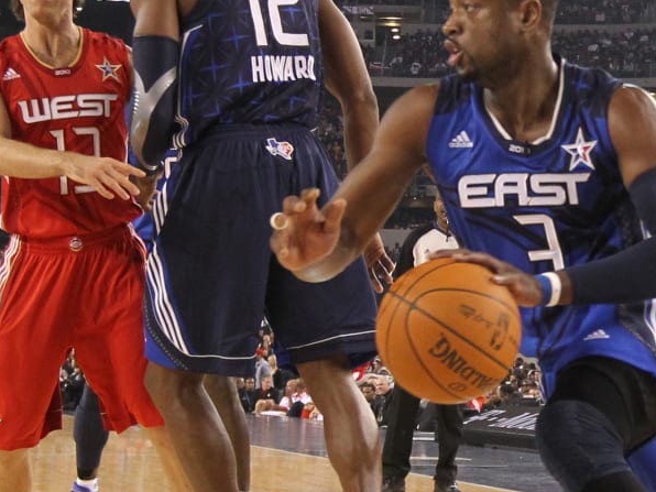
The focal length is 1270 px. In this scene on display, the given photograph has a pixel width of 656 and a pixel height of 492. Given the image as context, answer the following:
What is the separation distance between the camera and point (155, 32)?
153 inches

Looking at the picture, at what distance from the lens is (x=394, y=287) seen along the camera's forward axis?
2.92 meters

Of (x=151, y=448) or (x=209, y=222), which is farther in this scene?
(x=151, y=448)

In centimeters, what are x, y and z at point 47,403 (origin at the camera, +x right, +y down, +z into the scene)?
(-94, 53, 425)

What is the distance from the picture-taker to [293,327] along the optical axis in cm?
394

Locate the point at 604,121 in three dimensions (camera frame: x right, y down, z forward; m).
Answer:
(0.66, -0.30, 3.06)

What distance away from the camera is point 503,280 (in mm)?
2683

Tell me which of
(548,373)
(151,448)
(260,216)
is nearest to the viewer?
(548,373)

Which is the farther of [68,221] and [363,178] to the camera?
[68,221]

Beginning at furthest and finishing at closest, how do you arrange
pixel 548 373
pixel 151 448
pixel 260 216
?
pixel 151 448
pixel 260 216
pixel 548 373

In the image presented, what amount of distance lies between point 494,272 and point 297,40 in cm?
164

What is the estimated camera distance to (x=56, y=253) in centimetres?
433

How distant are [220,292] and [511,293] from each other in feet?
4.47

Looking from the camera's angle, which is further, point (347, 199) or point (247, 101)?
point (247, 101)

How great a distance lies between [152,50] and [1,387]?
125 cm

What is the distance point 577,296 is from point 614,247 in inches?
15.6

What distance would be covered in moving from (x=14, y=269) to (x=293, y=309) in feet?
3.52

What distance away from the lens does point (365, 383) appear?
19282mm

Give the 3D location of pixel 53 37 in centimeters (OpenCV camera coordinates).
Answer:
(-100, -75, 455)

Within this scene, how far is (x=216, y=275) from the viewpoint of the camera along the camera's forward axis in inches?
152

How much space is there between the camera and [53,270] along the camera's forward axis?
14.1ft

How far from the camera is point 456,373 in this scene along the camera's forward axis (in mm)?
2778

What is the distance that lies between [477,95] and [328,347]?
3.43ft
